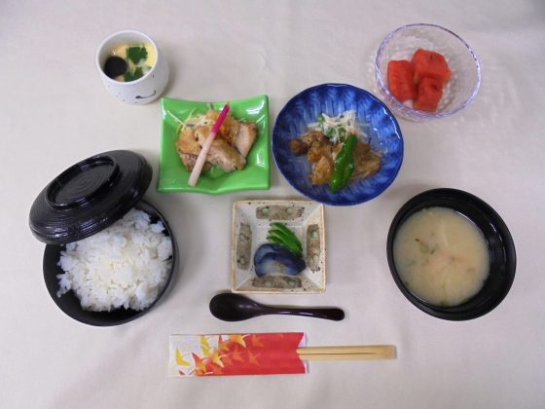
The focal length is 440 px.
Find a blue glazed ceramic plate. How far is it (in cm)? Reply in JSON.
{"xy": [331, 106], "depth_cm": 44.7}
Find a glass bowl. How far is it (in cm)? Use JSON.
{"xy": [437, 44], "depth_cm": 47.4}
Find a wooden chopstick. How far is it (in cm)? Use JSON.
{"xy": [347, 353], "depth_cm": 39.5}
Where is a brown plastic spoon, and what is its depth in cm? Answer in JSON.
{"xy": [256, 309], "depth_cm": 40.2}
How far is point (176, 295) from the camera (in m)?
0.411
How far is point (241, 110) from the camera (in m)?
0.447
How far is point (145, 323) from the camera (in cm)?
40.4
